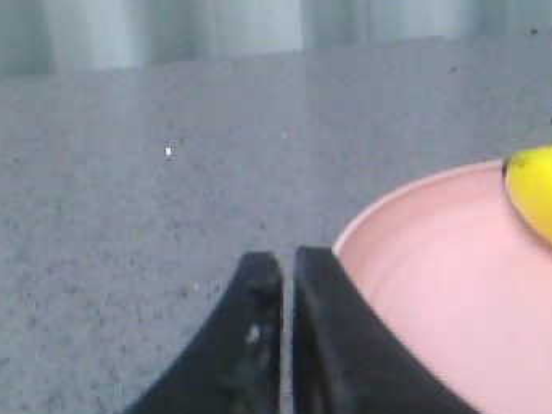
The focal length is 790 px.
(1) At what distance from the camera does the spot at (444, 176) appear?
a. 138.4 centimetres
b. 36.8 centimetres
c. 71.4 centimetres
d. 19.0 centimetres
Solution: b
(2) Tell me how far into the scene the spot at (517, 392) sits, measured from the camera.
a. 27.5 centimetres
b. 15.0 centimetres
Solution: a
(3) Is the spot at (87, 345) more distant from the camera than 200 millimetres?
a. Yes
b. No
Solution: a
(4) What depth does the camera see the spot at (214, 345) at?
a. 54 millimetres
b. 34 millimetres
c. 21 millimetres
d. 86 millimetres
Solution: d
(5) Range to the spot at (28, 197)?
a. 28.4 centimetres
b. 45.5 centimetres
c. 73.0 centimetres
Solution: b
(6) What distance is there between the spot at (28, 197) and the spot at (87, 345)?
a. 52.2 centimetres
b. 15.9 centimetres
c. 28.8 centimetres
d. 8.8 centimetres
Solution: b
